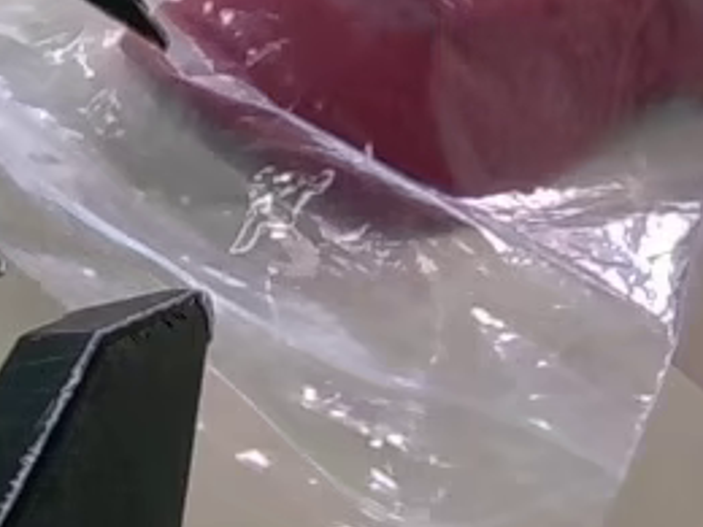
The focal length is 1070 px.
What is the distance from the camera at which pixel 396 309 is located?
10.94 inches

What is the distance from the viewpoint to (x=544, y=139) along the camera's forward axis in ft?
1.079

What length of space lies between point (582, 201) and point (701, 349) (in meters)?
0.062

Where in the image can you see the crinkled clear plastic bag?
(423, 336)

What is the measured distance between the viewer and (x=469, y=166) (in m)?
0.317

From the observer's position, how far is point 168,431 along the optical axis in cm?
9.0

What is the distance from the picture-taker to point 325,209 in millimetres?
301

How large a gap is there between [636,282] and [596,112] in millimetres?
74

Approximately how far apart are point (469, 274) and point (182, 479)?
0.197 metres

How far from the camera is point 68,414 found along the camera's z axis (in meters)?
0.070

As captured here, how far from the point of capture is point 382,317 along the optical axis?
0.276 meters

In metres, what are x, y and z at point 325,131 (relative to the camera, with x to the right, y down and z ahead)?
(-0.007, -0.039, 0.318)

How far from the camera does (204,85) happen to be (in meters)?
0.320

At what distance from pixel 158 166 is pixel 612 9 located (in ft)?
0.484

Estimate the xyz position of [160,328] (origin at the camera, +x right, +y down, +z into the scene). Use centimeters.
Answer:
(-1.5, 0.5, 8.8)
